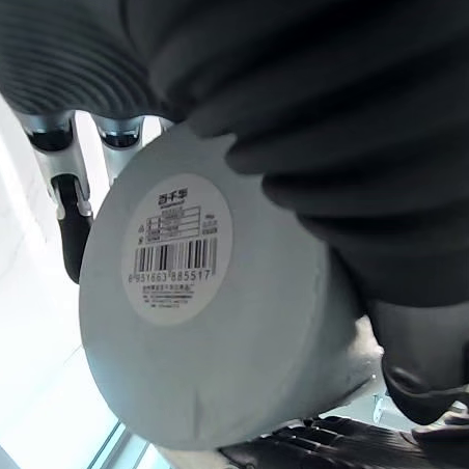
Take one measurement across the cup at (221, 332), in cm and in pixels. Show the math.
Actual span ~ 9.1 cm
Edges: (143, 148), (264, 432)
Span in the image = sqrt((264 - 143)**2 + (432 - 148)**2) = 309 px
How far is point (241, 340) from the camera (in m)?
0.082
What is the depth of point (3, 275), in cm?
68.3
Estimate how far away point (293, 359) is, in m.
0.069
